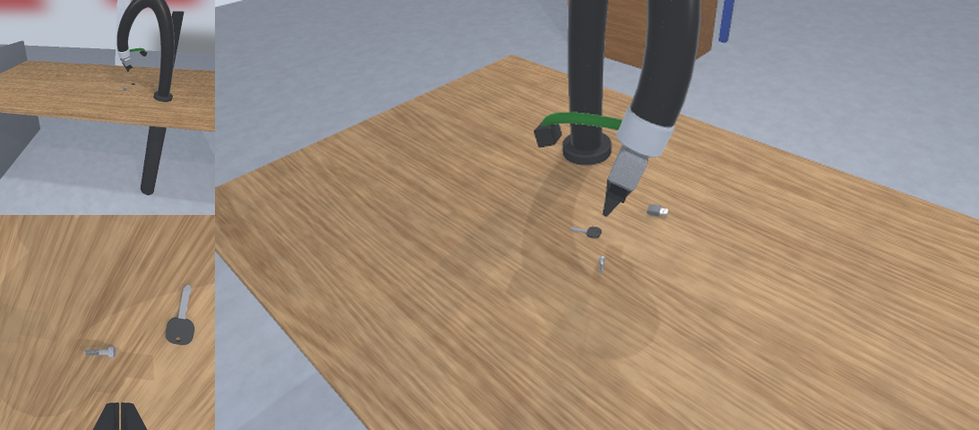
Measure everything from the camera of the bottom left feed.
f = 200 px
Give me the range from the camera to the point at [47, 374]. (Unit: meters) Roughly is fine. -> Approximately 0.21 m.
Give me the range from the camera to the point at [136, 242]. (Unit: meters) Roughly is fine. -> Approximately 0.15 m.
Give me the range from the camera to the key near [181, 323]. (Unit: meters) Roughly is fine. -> Approximately 0.15 m.
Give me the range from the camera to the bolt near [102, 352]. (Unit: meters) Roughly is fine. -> Approximately 0.18 m.
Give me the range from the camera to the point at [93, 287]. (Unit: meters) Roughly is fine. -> Approximately 0.17 m.
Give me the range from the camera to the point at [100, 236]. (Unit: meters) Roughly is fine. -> Approximately 0.16 m.
